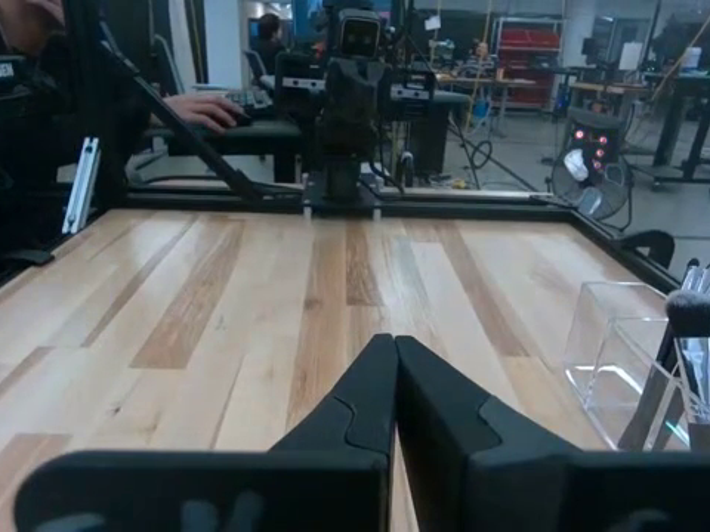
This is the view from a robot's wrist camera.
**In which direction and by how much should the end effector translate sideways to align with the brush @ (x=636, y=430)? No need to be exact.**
0.17 metres to the right.

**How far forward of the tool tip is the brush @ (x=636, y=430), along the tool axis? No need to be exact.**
~0.15 metres.

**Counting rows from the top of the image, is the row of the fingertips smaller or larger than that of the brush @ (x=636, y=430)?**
Smaller.

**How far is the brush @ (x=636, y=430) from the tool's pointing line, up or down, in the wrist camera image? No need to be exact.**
0.15 metres down.

